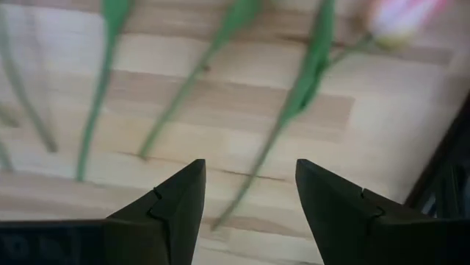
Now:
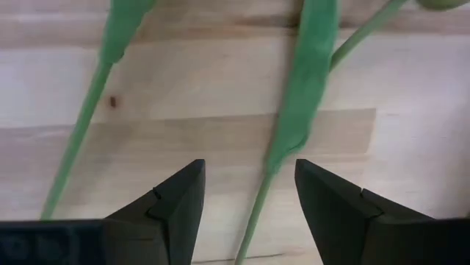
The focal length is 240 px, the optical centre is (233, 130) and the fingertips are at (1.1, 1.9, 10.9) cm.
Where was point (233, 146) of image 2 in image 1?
[261, 103]
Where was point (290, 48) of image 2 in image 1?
[306, 54]
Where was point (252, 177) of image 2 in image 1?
[269, 125]
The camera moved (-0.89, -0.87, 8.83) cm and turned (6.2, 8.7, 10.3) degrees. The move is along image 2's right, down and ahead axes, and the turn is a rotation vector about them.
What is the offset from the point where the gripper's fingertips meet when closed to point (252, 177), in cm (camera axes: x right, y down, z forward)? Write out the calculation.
Same point in image 1: (269, 125)
Lens distortion: small
With the camera's turn undone = (269, 125) rotated by (-6.2, -8.7, -10.3) degrees = (233, 148)
Disparity in y = 148 − 177 = -29 px
Pixels from centre = 148 − 130 = 18 px
Depth = (focal length × move down − pixels from centre × move ahead) / disparity = (240 × (-0.87) − 18 × 8.83) / (-29) = (-208.8 − 158.94) / (-29) = -367.74 / (-29) = 12.7 cm
Right of the camera = (x − centre x) × depth / focal length = (252 − 233) × 12.7 / 240 = 1.0 cm
Down from the camera = (y − centre y) × depth / focal length = (177 − 130) × 12.7 / 240 = 2.5 cm
From the fingertips = (right, down, depth) − fingertips = (1.0, 2.5, 12.7) − (1.1, 1.9, 10.9) = (-0.1, 0.6, 1.8) cm
If I closed now, would that point be between the fingertips? maybe
